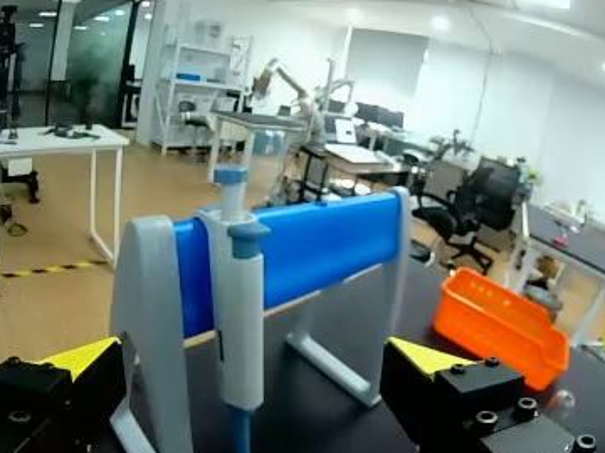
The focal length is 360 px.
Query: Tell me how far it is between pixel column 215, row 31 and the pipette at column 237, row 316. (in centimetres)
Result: 488.2
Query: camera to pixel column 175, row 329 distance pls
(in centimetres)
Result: 17.8
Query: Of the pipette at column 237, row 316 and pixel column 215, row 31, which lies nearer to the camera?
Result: pipette at column 237, row 316
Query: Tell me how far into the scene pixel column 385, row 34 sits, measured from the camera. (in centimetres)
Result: 541.3
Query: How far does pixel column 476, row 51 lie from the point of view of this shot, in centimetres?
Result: 447.2
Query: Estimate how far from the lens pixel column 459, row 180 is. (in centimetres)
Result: 374.7
